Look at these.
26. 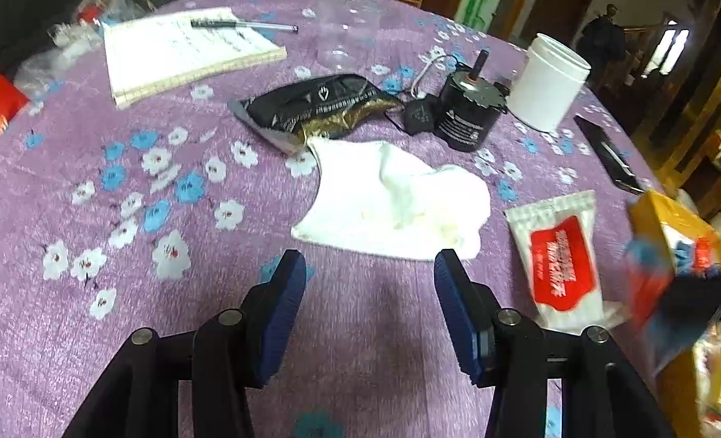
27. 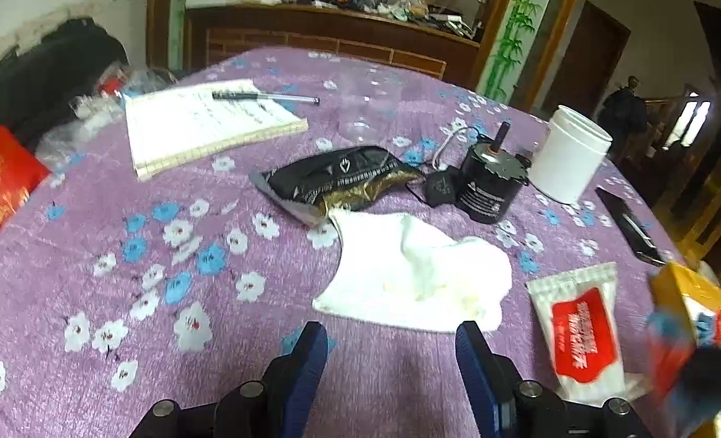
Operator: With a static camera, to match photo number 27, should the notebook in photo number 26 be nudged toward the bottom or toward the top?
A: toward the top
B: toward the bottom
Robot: B
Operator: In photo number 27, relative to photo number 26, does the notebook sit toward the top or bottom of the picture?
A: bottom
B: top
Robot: A
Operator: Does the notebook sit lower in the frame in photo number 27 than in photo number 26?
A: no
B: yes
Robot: B
